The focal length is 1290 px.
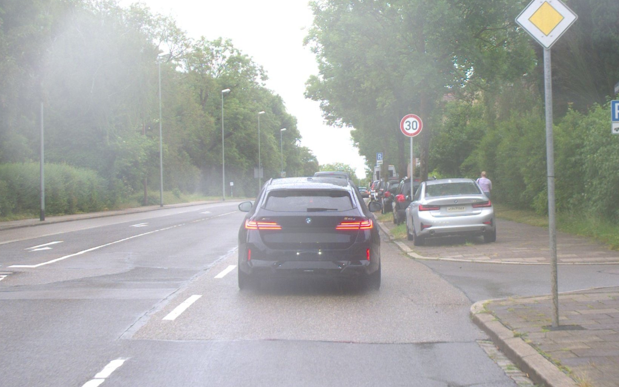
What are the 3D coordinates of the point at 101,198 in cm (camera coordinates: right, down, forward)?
(-1141, 25, 7060)

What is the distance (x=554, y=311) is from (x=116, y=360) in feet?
15.3

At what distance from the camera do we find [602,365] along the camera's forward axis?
9.48 m

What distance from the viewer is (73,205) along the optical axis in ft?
206

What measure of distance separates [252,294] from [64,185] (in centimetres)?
4648

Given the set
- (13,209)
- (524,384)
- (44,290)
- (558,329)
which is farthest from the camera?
(13,209)

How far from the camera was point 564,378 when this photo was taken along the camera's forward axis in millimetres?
9122

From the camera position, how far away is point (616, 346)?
11098mm

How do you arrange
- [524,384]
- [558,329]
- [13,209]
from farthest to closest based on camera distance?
[13,209]
[558,329]
[524,384]

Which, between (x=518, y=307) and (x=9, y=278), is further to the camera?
(x=9, y=278)

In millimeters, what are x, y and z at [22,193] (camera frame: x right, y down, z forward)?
(-12280, -4, 55162)

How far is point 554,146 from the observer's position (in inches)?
1543

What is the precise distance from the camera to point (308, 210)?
52.4 feet

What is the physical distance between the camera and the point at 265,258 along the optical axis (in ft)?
52.6

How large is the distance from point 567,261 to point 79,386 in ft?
48.0

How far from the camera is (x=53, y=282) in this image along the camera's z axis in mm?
17878

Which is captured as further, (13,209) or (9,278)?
(13,209)

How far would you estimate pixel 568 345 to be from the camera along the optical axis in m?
10.8

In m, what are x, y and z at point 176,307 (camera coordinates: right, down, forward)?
(-1.47, 1.25, 14.30)

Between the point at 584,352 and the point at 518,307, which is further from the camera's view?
the point at 518,307

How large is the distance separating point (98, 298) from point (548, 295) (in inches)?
205

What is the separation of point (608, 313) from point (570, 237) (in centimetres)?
1466

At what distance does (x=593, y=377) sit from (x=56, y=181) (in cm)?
5157
